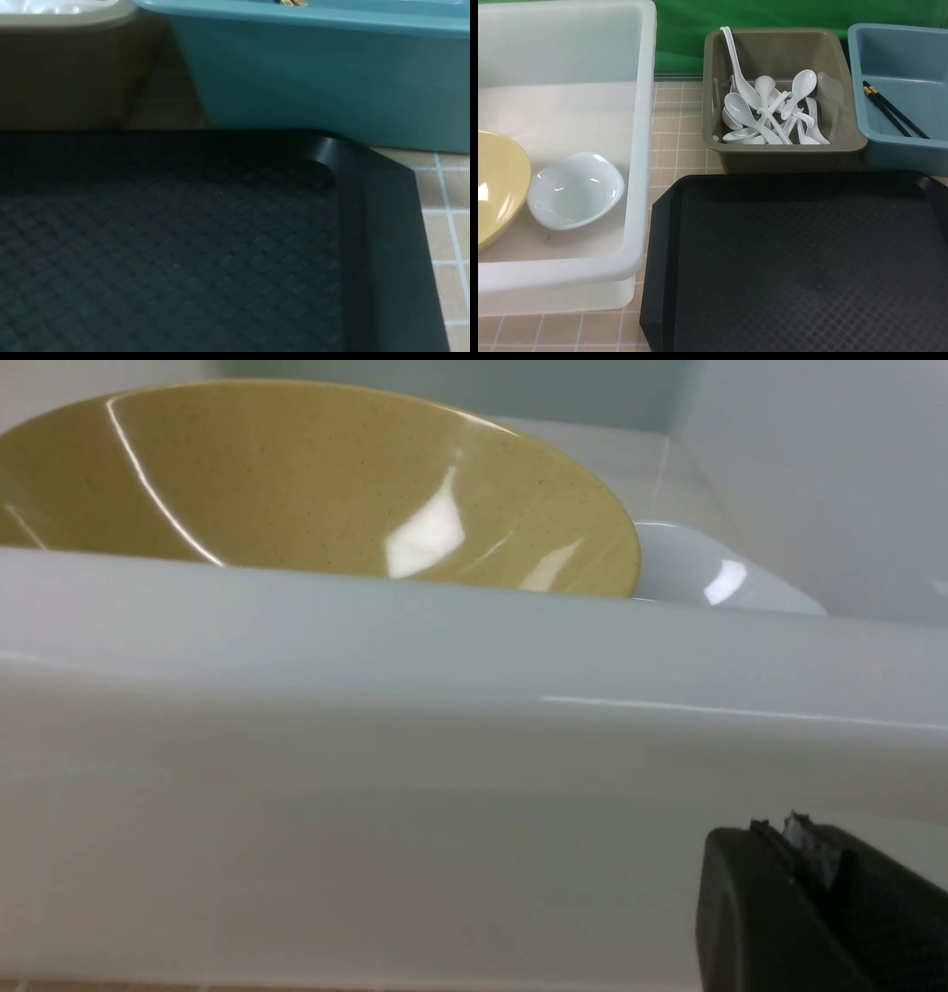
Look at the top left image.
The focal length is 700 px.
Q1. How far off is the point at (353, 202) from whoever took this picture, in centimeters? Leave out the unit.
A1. 35.1

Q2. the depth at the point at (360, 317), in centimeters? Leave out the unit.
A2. 28.9

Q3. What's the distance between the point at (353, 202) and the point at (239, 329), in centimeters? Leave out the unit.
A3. 9.2

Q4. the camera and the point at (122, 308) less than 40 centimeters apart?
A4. yes

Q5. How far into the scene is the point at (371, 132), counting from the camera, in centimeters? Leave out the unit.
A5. 40.7

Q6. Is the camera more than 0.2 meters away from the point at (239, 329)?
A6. yes

